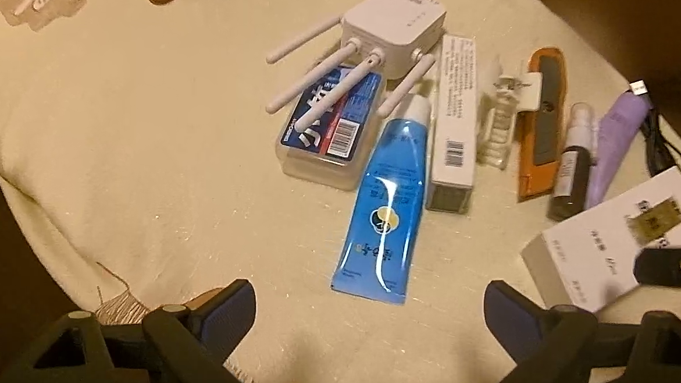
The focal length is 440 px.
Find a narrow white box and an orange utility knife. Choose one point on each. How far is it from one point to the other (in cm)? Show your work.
Narrow white box: pixel (454, 114), depth ≈ 27.8 cm
Orange utility knife: pixel (541, 125), depth ≈ 30.3 cm
Difference across the image ≈ 7.2 cm
Depth difference = 30.3 - 27.8 = 2.5 cm
Distance = √(difference across the image² + depth difference²) = √(7.2² + 2.5²) = 7.6 cm
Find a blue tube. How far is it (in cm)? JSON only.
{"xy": [384, 207], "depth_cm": 28.1}
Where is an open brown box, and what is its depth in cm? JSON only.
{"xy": [662, 3], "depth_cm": 27.3}
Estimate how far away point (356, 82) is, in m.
0.290
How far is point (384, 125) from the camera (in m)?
0.307
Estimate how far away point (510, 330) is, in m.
0.116
